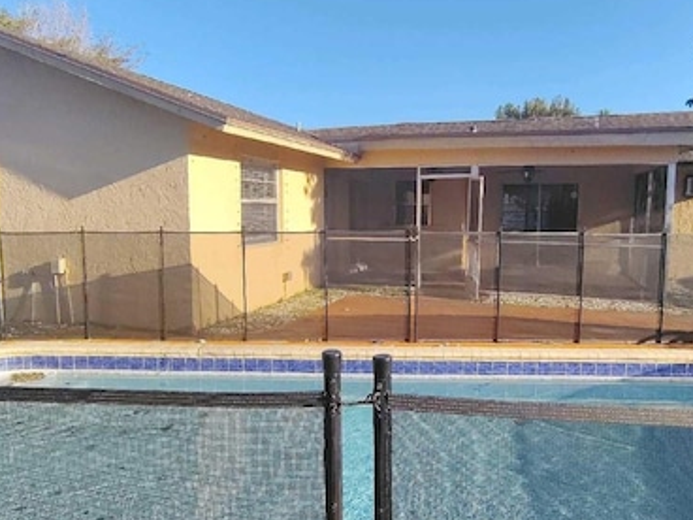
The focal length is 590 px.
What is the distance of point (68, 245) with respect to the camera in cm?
884

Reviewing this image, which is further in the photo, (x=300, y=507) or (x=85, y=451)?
(x=85, y=451)

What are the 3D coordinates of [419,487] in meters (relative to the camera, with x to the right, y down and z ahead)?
(0.36, 1.11, 2.88)

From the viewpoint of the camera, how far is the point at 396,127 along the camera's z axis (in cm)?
1668

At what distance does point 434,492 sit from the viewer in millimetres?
3098

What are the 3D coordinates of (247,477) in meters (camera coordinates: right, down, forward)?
(-0.38, 0.84, 2.28)

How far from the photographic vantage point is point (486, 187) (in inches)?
579

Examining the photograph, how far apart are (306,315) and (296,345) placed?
6.52 feet

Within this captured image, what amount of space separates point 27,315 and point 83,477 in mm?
7489

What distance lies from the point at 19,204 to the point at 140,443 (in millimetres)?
8484

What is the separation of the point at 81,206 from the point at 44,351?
97.7 inches

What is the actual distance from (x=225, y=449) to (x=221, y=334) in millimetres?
6319

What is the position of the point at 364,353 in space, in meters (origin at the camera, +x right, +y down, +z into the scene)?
(0.23, 1.19, 7.48)

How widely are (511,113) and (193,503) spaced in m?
42.4

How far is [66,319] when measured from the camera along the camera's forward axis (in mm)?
9035

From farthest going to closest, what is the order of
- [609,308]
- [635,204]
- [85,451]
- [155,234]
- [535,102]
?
1. [535,102]
2. [635,204]
3. [609,308]
4. [155,234]
5. [85,451]

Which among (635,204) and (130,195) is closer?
(130,195)

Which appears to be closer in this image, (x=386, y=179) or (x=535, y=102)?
(x=386, y=179)

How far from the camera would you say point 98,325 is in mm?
9016

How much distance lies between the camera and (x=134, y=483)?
2.43m

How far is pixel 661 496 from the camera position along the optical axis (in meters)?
3.24

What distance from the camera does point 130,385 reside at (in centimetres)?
748

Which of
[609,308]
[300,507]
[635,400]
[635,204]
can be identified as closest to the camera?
[300,507]
